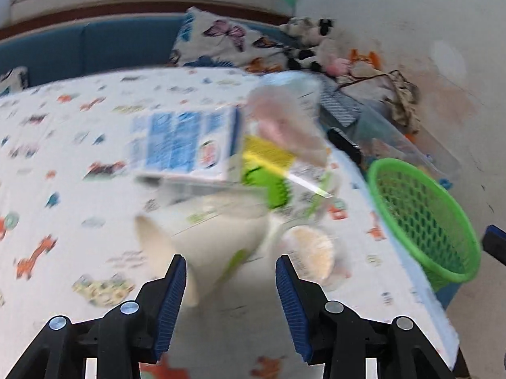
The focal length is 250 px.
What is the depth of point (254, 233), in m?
0.18
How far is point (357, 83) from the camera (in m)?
0.94
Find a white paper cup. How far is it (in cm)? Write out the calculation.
Pixel: (214, 231)
Endpoints: (173, 204), (234, 268)
Apparent span = √((234 - 173)² + (268 - 204)²) = 88 px
True span ≈ 6.0 cm
Depth = focal length × true span / apparent span = 250 × 6.0 / 88 = 17.0 cm
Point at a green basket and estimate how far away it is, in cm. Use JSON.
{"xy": [419, 211], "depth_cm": 41.8}
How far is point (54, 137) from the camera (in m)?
0.28
